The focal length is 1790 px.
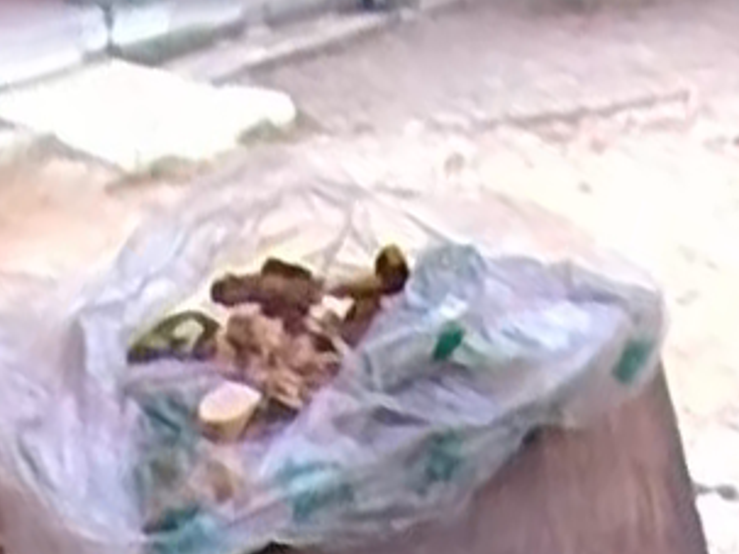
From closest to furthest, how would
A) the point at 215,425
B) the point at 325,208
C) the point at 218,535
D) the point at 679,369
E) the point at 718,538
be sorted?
the point at 218,535, the point at 215,425, the point at 325,208, the point at 718,538, the point at 679,369

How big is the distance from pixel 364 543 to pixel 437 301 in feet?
0.433

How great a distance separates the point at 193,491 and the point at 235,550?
31 mm

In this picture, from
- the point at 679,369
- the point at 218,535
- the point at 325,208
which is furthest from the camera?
the point at 679,369

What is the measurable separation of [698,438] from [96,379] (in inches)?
86.88

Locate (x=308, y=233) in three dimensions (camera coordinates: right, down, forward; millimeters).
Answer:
(-28, -20, 819)

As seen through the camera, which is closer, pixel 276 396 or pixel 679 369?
pixel 276 396

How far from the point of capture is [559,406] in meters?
0.730

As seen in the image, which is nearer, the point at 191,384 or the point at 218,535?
the point at 218,535

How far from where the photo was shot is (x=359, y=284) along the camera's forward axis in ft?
2.621

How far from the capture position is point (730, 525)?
2.460 metres

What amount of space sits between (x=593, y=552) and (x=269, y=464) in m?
0.122

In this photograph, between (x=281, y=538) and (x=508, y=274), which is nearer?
(x=281, y=538)

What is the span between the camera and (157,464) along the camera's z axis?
2.160 ft

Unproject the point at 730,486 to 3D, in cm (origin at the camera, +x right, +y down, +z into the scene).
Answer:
(53.0, 30.8, 260.1)

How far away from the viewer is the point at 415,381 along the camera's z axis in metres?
0.698

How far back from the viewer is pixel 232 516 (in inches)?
24.92

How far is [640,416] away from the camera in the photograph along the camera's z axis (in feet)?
2.392

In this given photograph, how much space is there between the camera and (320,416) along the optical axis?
679 millimetres

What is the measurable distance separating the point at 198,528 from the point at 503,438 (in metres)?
0.137

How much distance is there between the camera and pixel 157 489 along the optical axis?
648 millimetres

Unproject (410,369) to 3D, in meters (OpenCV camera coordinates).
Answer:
(0.016, 0.036, 0.701)

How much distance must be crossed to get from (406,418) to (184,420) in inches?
3.32
